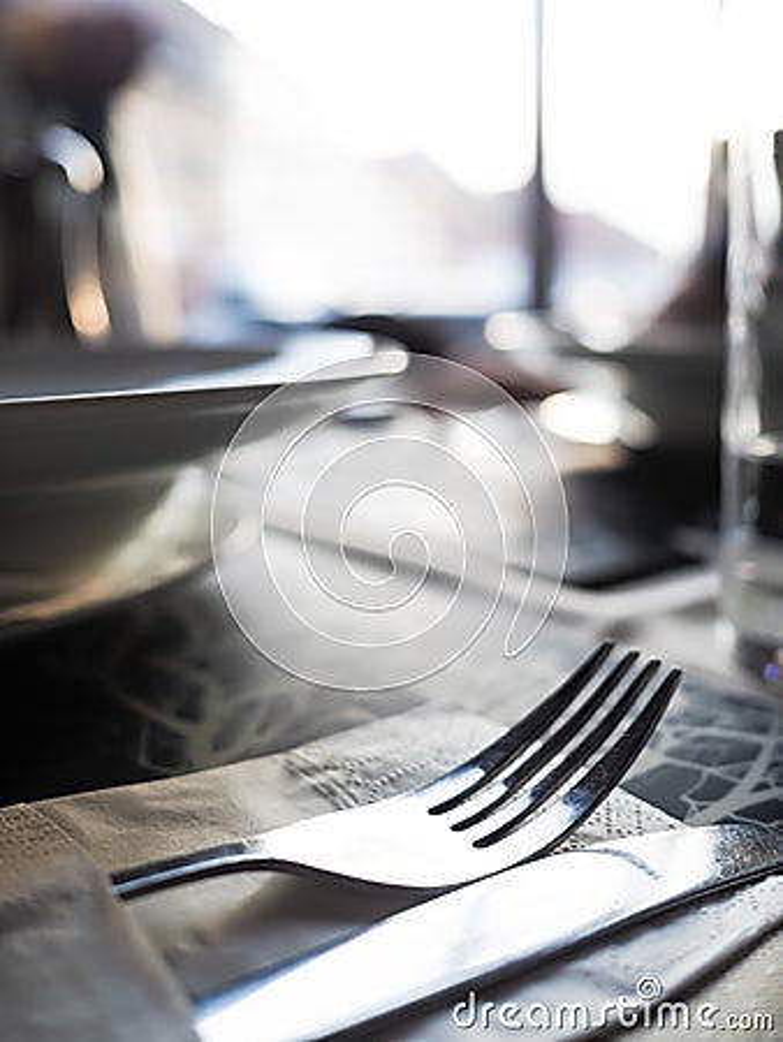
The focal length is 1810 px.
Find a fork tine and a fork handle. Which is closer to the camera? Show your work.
Fork tine: pixel (589, 781), depth ≈ 33.5 cm
Fork handle: pixel (191, 867), depth ≈ 29.0 cm
Depths: 29.0 < 33.5
Answer: fork handle
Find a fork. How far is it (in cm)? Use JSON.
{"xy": [469, 795], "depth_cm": 32.9}
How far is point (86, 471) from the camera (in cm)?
37.7
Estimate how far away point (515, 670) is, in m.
0.42
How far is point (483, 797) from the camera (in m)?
0.33
